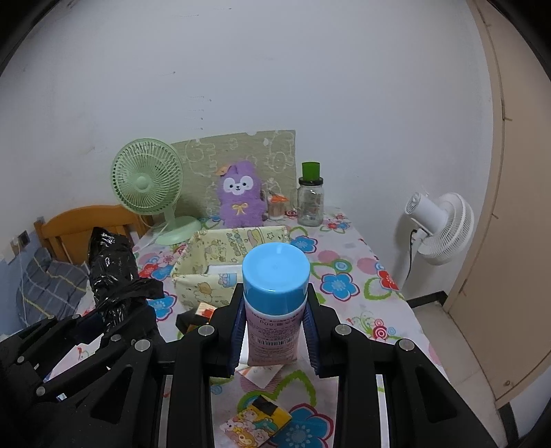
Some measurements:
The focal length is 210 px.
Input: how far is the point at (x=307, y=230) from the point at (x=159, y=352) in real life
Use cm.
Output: 57.1 centimetres or so.
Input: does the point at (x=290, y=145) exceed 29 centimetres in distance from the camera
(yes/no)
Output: Yes
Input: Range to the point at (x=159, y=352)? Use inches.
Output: 2.5 inches, roughly.
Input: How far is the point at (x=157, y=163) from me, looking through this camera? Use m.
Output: 0.449 metres, roughly.
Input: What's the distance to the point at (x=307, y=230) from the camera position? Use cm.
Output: Roughly 61.4 centimetres from the viewpoint.
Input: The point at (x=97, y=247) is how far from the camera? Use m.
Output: Estimated at 0.123 metres.
